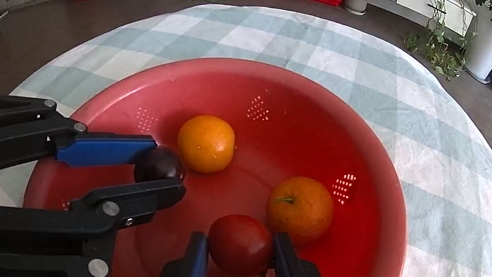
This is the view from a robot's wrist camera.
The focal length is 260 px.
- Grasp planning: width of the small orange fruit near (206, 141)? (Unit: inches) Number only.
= 1.4
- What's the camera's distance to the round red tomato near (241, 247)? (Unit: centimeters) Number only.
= 10.9
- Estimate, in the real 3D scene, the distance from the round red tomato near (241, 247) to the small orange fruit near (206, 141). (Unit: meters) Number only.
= 0.075
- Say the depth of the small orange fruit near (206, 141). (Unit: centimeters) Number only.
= 16.0
